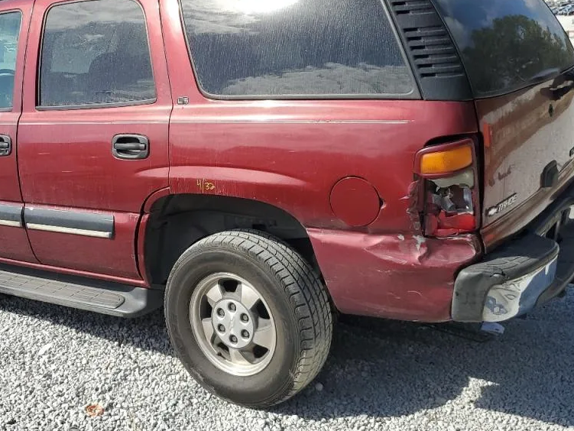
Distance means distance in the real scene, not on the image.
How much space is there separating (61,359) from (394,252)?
2022 millimetres

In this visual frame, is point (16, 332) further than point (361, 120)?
Yes

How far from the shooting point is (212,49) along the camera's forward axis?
3.29m

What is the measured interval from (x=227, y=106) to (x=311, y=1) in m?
0.58

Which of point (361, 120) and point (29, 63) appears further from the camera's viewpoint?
point (29, 63)

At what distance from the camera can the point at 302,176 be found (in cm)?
302

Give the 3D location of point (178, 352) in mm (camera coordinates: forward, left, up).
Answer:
(3550, 531, -670)

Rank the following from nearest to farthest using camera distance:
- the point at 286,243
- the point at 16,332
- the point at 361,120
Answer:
1. the point at 361,120
2. the point at 286,243
3. the point at 16,332

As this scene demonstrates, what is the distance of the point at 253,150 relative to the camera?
10.2ft

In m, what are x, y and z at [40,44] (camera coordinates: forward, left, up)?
(3.86, 1.35, 0.94)

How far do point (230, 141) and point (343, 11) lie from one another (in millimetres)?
725

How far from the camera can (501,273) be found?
288cm

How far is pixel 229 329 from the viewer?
3398 millimetres

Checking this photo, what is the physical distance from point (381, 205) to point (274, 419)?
1.14 meters

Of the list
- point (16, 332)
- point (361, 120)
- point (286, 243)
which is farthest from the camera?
point (16, 332)

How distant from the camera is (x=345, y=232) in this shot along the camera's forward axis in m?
3.03

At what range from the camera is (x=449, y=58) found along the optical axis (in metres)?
2.84

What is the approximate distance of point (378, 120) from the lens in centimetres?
286

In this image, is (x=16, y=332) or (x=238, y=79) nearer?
(x=238, y=79)

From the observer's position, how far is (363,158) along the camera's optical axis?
2892 millimetres

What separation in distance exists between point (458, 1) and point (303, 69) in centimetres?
69

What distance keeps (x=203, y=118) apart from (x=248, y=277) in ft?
2.41

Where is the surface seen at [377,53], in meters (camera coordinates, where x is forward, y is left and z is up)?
(2.94, -0.36, 0.65)
